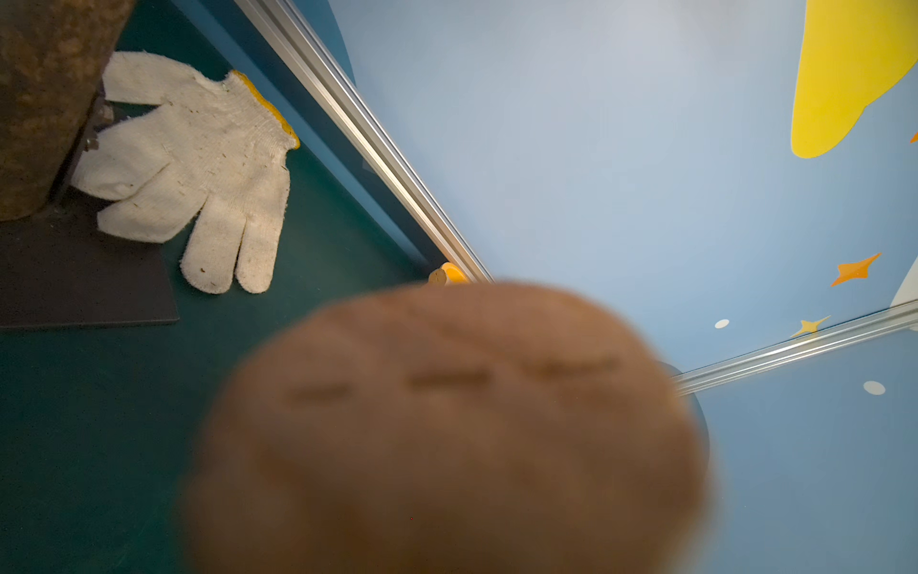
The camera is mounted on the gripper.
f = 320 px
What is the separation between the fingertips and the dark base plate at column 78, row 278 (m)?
0.21 m
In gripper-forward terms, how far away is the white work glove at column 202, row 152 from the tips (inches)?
8 in
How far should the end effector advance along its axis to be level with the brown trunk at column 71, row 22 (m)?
0.06 m
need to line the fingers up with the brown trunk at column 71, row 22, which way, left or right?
left
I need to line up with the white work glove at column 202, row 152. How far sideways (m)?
0.18 m left
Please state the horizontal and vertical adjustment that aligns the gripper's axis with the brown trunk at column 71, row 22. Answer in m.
0.11 m left; 0.12 m up
